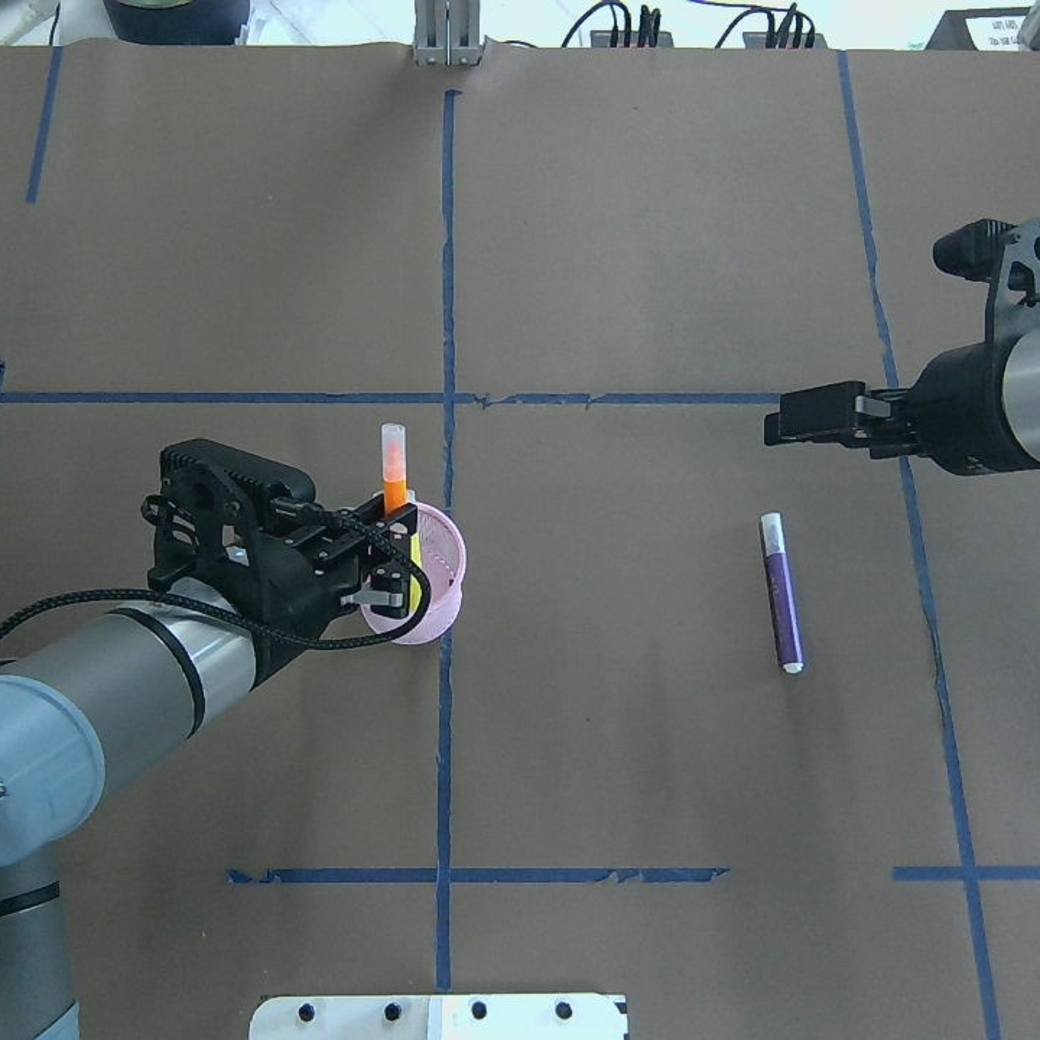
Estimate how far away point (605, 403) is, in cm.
89.8
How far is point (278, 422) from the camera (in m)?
0.890
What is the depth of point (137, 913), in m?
0.743
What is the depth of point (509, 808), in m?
0.773
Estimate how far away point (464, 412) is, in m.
0.895
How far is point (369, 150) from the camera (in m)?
0.989
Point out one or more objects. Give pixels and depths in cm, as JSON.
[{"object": "orange highlighter pen", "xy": [395, 474], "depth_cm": 66.7}, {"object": "purple highlighter pen", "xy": [779, 577], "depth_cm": 83.3}, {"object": "white mounting plate", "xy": [278, 1016], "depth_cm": 71.1}, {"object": "aluminium frame post", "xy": [445, 32], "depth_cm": 99.5}, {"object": "dark blue pot with lid", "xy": [136, 20], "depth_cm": 110.9}]
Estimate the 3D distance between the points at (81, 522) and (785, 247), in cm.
68.8
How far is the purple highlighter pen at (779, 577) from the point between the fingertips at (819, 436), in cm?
16.8
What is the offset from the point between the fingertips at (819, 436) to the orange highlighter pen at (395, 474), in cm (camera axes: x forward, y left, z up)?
-3.5, 29.3, -2.8
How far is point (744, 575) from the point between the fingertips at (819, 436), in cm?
17.7
